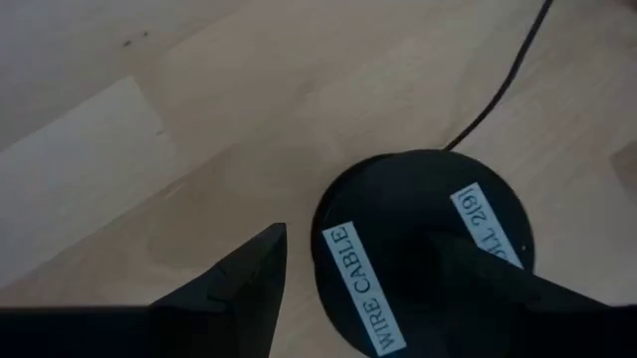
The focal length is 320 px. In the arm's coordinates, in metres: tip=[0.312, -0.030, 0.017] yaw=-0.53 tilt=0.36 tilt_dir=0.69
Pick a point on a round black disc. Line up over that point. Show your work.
Round black disc: pixel (422, 250)
Where the gripper would land: (350, 238)
Gap right in the picture ~ 0.018 m
Gap up in the picture ~ -0.001 m
Picture right, in the arm's axes = (cos(yaw), sin(yaw)) = (cos(-0.53), sin(-0.53)) = (0.863, -0.506)
Picture up, in the arm's axes = (-sin(yaw), cos(yaw)) = (0.506, 0.863)
Move = gap right * picture right + gap up * picture up = 0.018 * (0.863, -0.506) + (-0.001) * (0.506, 0.863) = (0.015, -0.010) m
Target = tip + move = (0.312, -0.030) + (0.015, -0.010) = (0.327, -0.040) m
Length of the move = sqrt(0.015**2 + (-0.010)**2) = 0.018 m
Lined up to begin with (within 0.02 m)? 0.018 < 0.02, so yes
